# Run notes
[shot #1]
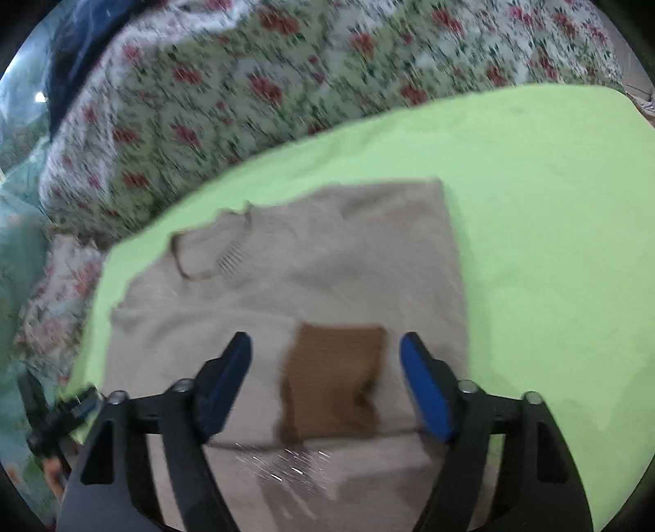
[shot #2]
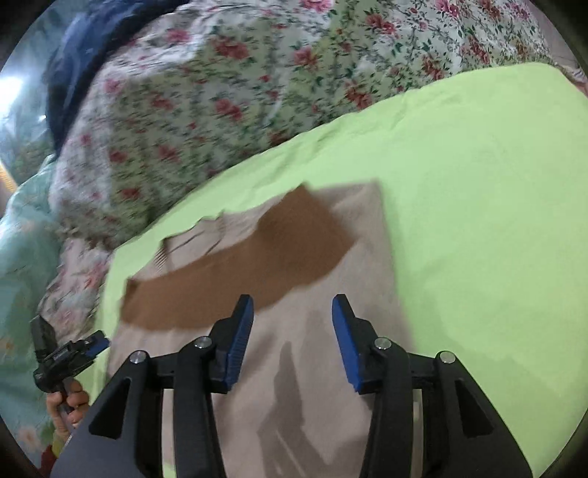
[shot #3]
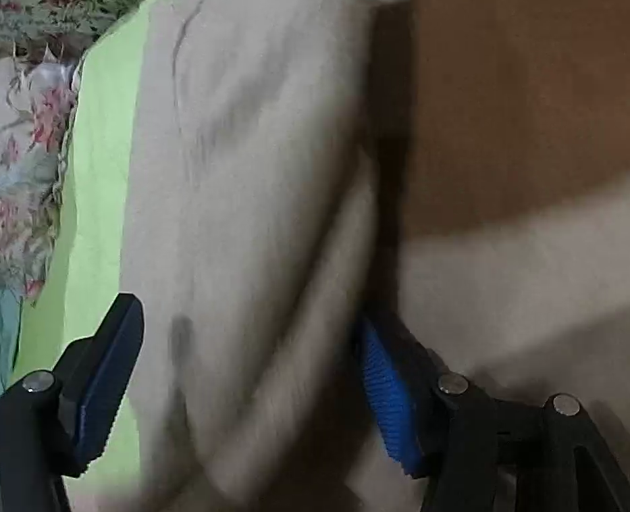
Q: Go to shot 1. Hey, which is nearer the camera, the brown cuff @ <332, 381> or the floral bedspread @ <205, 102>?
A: the brown cuff
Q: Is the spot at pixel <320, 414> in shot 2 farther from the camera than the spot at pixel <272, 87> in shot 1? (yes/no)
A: no
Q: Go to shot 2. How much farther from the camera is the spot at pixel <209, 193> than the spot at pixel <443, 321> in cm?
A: about 24.4 centimetres
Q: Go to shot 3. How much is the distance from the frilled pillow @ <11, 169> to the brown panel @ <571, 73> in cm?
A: about 66.7 centimetres
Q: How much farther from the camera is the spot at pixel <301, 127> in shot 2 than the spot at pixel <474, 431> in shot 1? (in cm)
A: 27.1 centimetres
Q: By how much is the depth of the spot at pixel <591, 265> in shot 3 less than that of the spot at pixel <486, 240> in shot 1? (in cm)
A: 6.7 centimetres
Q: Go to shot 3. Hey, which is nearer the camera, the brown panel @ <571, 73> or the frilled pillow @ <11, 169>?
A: the brown panel
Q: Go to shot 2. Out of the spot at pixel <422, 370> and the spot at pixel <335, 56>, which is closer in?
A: the spot at pixel <422, 370>
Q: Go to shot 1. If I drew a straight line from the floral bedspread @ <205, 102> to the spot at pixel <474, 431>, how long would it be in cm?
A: about 41.4 centimetres
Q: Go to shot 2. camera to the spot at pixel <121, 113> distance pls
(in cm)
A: about 26.2 centimetres
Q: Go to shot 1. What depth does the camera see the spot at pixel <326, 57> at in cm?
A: about 23.6 centimetres
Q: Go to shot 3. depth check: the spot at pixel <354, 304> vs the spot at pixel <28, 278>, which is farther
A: the spot at pixel <28, 278>
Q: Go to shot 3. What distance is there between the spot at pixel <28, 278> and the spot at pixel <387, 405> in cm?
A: about 71.1 centimetres
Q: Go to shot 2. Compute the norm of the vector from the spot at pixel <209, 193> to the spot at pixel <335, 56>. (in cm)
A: about 29.6 centimetres
